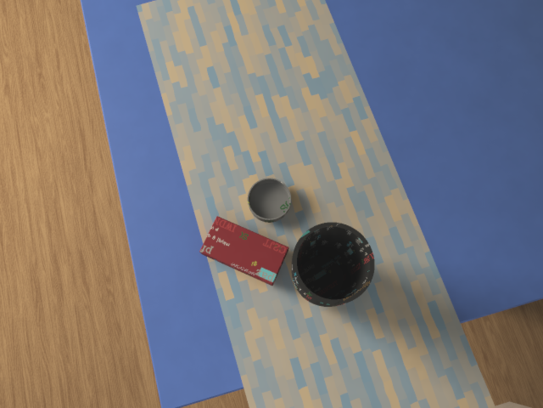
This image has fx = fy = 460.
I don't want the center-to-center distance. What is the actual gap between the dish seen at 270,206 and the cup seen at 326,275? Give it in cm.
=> 5.5
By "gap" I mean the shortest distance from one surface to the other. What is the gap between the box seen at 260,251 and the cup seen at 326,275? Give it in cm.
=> 1.6
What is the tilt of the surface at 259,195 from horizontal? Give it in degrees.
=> 0
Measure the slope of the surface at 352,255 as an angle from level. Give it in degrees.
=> 86
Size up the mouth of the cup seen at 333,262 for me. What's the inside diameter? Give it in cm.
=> 7.2
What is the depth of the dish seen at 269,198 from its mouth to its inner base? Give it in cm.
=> 1.3
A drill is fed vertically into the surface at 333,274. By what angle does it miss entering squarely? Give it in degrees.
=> 0
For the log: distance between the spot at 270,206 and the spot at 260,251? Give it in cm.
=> 6.5
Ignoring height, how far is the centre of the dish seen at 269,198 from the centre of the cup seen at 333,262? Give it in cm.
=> 11.7
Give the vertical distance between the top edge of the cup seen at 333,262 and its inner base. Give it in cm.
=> 12.3
